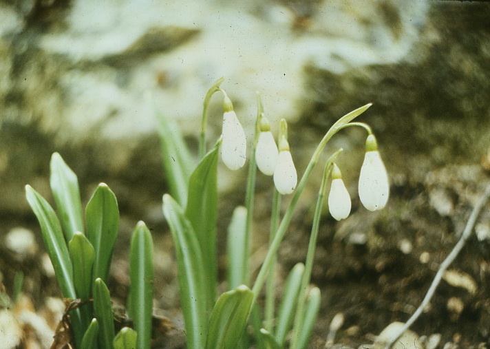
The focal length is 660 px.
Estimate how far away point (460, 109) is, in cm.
27.4
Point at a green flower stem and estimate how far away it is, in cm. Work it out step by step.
Location: (297, 195)
Endpoints: (253, 300), (369, 103)
Size in the image = sqrt((369 - 253)**2 + (300 - 103)**2) = 229 px
Physical size ~ 8.0 cm
Depth = focal length * physical size / size in the image = 660 * 8.0 / 229 = 23.1 cm
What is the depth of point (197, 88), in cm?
26.3
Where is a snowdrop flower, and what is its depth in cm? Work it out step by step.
Location: (373, 178)
Endpoints: (371, 134), (375, 210)
Size in the image = sqrt((375 - 371)**2 + (210 - 134)**2) = 76 px
Physical size ~ 2.5 cm
Depth = focal length * physical size / size in the image = 660 * 2.5 / 76 = 21.7 cm
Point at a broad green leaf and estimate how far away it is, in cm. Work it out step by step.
Location: (206, 217)
Endpoints: (204, 156), (208, 313)
Size in the image = sqrt((208 - 204)**2 + (313 - 156)**2) = 157 px
Physical size ~ 5.6 cm
Depth = focal length * physical size / size in the image = 660 * 5.6 / 157 = 23.5 cm
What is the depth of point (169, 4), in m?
0.26
